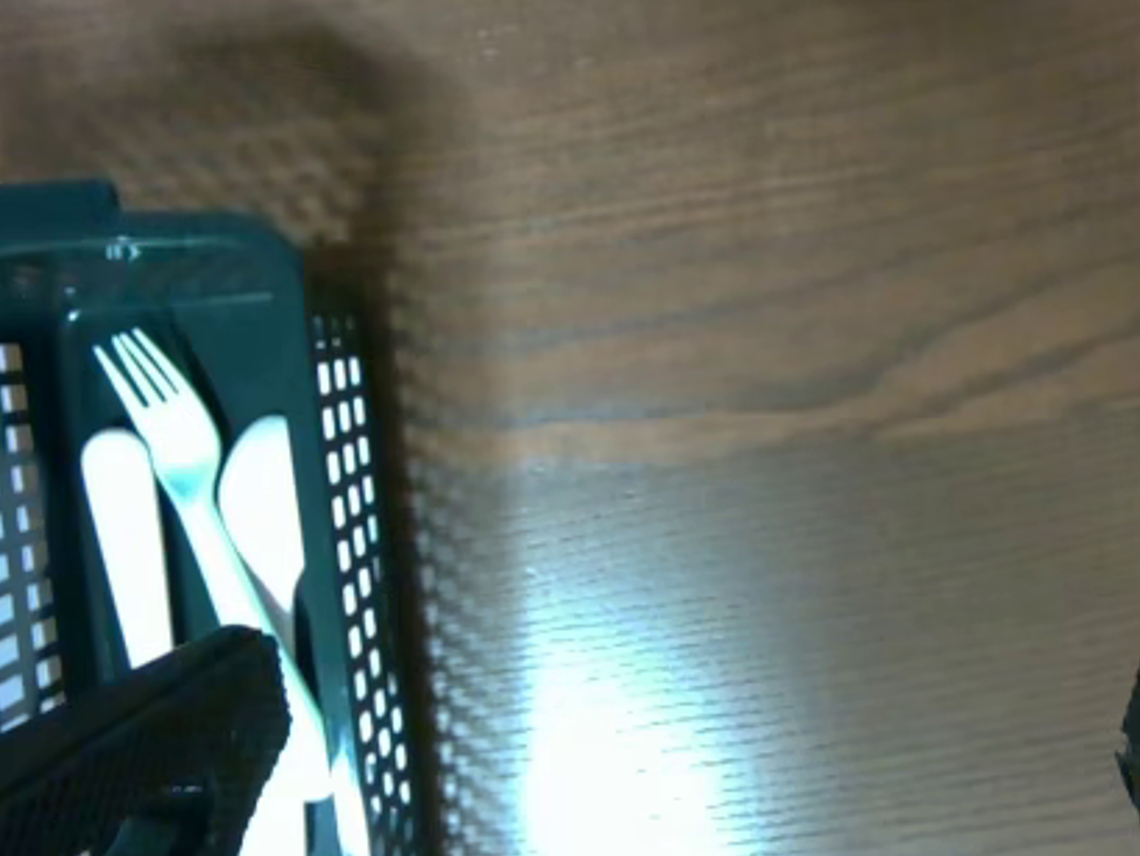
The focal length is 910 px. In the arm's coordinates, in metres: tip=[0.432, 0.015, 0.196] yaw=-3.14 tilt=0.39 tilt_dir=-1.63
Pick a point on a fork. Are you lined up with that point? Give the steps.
Fork: pixel (163, 402)
Spot straight below the gripper: (685, 461)
Gap right in the picture ≈ -0.167 m
Gap up in the picture ≈ 0.020 m
Picture right, in the arm's axes = (cos(yaw), sin(yaw)) = (cos(-3.14), sin(-3.14)) = (-1.000, -0.002)
Picture up, in the arm's axes = (-sin(yaw), cos(yaw)) = (0.002, -1.000)
Move = gap right × picture right + gap up × picture up = -0.167 × (-1.000, -0.002) + 0.020 × (0.002, -1.000) = (0.167, -0.020) m
Goal = tip + move = (0.432, 0.015) + (0.167, -0.020) = (0.599, -0.005) m
Distance to move = √(0.167² + (-0.020)²) = 0.168 m
Lined up (within 0.02 m)? 0.168 ≥ 0.02, so no
